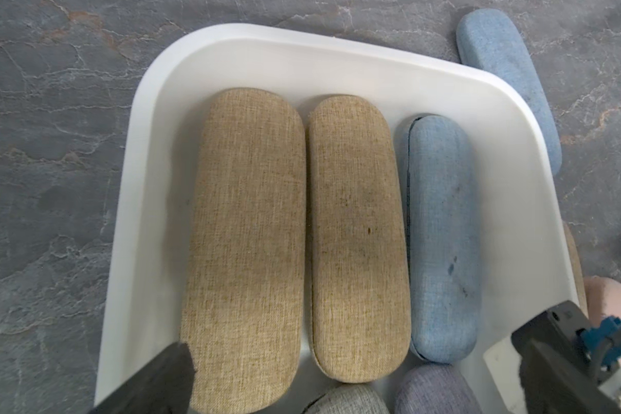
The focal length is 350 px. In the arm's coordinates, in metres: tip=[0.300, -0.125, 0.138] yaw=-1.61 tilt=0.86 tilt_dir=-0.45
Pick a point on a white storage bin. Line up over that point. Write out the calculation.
White storage bin: pixel (129, 190)
Spot straight below the gripper: (283, 317)
Error right in the picture ≈ -0.071 m
Error up in the picture ≈ 0.049 m
Picture right, in the arm's axes = (cos(yaw), sin(yaw)) = (cos(-1.61), sin(-1.61)) = (-0.039, -0.999)
Picture up, in the arm's axes = (-sin(yaw), cos(yaw)) = (0.999, -0.039)
Move = error right × picture right + error up × picture up = -0.071 × (-0.039, -0.999) + 0.049 × (0.999, -0.039) = (0.052, 0.069) m
New position = tip + move = (0.300, -0.125) + (0.052, 0.069) = (0.352, -0.056) m
Length of the move = √(0.052² + 0.069²) = 0.086 m
Already lined up (within 0.02 m)? 0.086 ≥ 0.02, so no
